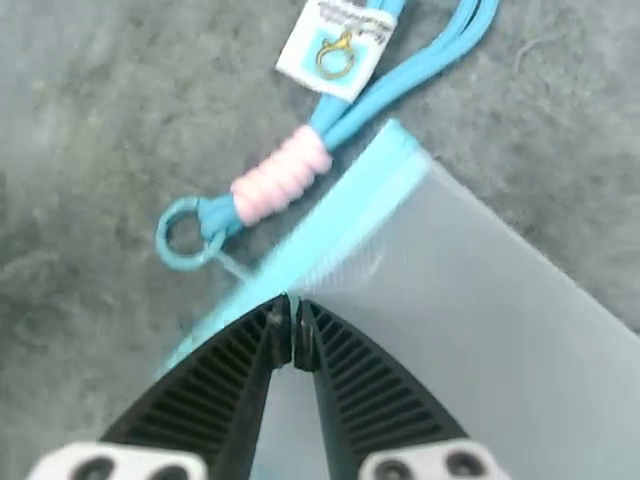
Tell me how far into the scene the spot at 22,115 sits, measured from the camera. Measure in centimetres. 13.6
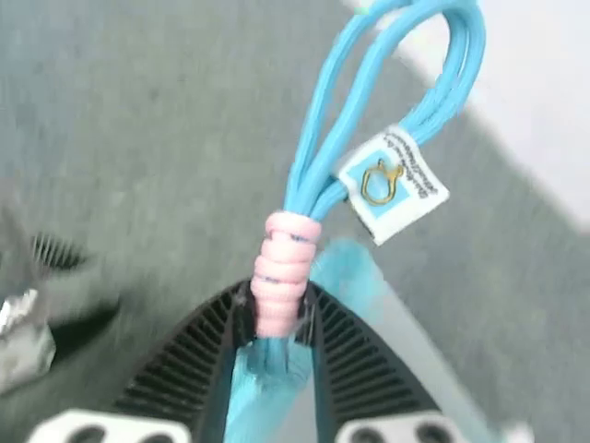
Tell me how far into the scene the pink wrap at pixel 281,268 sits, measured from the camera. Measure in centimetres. 12.2
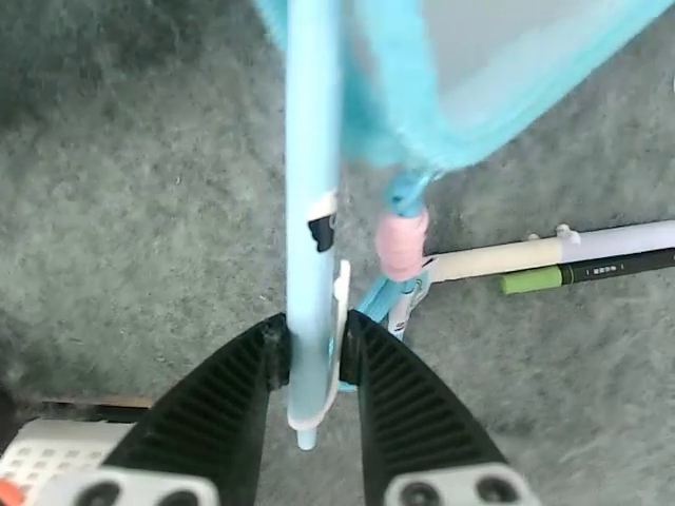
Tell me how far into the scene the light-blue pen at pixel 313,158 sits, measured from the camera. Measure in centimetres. 10.0
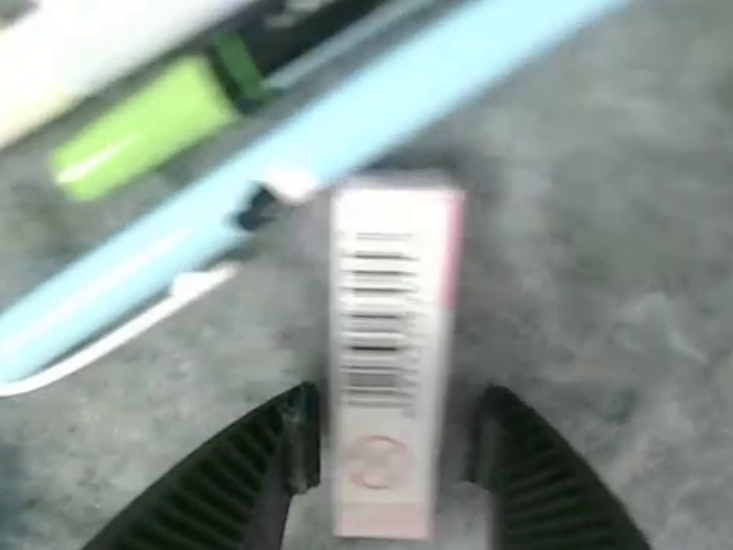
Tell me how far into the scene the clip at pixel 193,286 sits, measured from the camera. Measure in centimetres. 10.5
